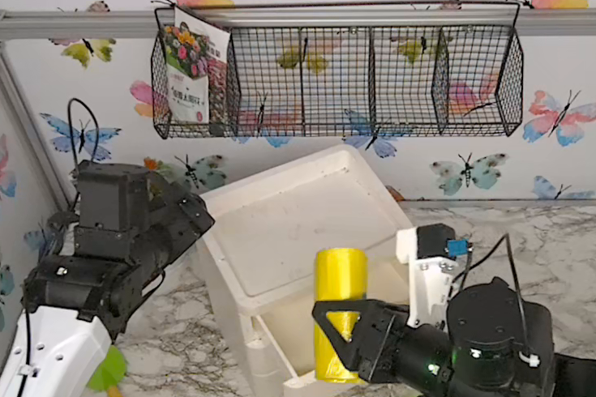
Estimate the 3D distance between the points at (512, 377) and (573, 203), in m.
0.931
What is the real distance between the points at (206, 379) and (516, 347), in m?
0.674
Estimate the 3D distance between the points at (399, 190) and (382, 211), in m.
0.380
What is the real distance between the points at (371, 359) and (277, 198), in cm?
44.6
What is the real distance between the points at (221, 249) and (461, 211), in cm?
58.9
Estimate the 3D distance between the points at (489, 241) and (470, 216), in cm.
7.2
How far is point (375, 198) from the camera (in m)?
0.898
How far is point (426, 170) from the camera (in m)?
1.219
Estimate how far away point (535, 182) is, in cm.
124.5
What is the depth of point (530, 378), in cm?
42.9
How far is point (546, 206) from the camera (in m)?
1.238
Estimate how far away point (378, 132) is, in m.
1.144
